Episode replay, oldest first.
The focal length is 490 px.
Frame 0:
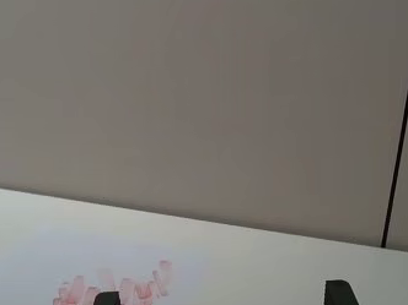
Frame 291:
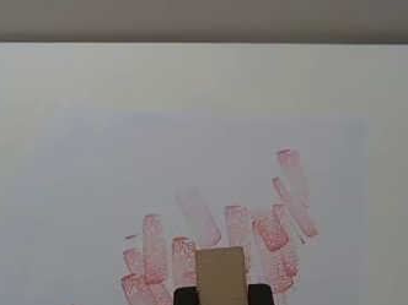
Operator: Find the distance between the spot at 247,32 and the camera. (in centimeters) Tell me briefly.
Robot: That's 34.8 centimeters.
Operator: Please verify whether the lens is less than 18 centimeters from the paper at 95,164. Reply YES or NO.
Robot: NO
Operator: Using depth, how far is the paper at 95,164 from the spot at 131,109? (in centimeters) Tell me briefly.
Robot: I get 4.8 centimeters.
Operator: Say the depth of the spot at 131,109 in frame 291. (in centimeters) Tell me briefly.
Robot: That's 32.5 centimeters.
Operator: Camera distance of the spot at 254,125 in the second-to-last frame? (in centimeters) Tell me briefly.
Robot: I'd say 52.5 centimeters.
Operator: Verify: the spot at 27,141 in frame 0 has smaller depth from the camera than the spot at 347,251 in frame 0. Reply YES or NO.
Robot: NO
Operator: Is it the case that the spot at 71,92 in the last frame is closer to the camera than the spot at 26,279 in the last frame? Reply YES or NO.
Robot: NO
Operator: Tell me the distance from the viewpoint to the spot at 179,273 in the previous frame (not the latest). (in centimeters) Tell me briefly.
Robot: The depth is 47.7 centimeters.
